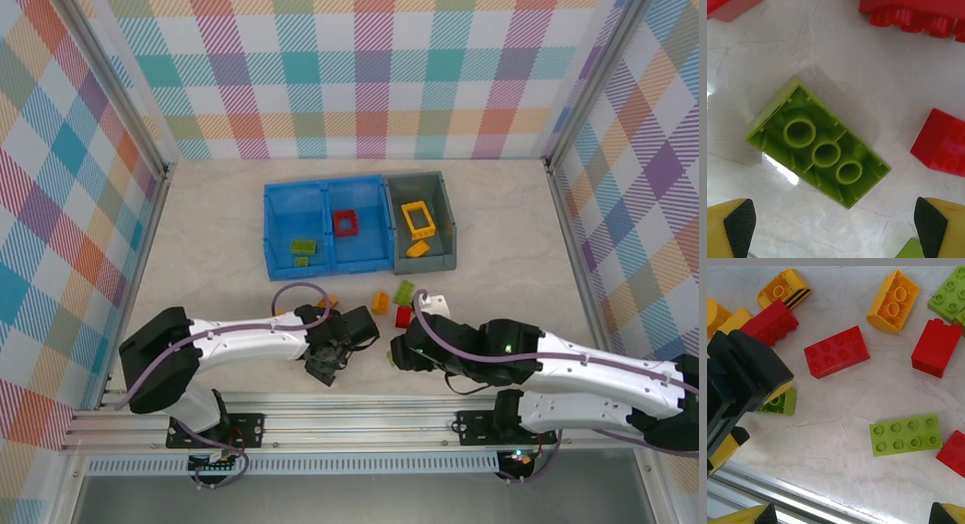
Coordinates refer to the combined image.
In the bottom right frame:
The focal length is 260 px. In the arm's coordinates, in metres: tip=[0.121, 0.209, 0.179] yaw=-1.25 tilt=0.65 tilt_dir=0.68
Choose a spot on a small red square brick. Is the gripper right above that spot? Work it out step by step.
Small red square brick: at (962, 453)
Going straight down, the gripper lands at: (896, 479)
Gap right in the image ≈ 0.060 m
Gap up in the image ≈ 0.024 m
Image right, in the arm's axes = (cos(yaw), sin(yaw)) = (cos(-1.25), sin(-1.25)) = (0.315, -0.949)
Image up, in the arm's axes = (-sin(yaw), cos(yaw)) = (0.949, 0.315)
Move = gap right * image right + gap up * image up = 0.060 * (0.315, -0.949) + 0.024 * (0.949, 0.315) = (0.042, -0.049) m
Target = tip + move = (0.121, 0.209) + (0.042, -0.049) = (0.163, 0.160) m
Length of the move = sqrt(0.042^2 + (-0.049)^2) = 0.065 m
Lined up (within 0.02 m)? 0.065 >= 0.02, so no
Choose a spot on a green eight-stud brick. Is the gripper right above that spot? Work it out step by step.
Green eight-stud brick: at (906, 435)
Going straight down, the gripper lands at: (896, 479)
Gap right in the image ≈ 0.012 m
Gap up in the image ≈ 0.041 m
Image right, in the arm's axes = (cos(yaw), sin(yaw)) = (cos(-1.25), sin(-1.25)) = (0.315, -0.949)
Image up, in the arm's axes = (-sin(yaw), cos(yaw)) = (0.949, 0.315)
Move = gap right * image right + gap up * image up = 0.012 * (0.315, -0.949) + 0.041 * (0.949, 0.315) = (0.043, 0.002) m
Target = tip + move = (0.121, 0.209) + (0.043, 0.002) = (0.164, 0.211) m
Length of the move = sqrt(0.043^2 + 0.002^2) = 0.043 m
Lined up (within 0.02 m)? 0.043 >= 0.02, so no
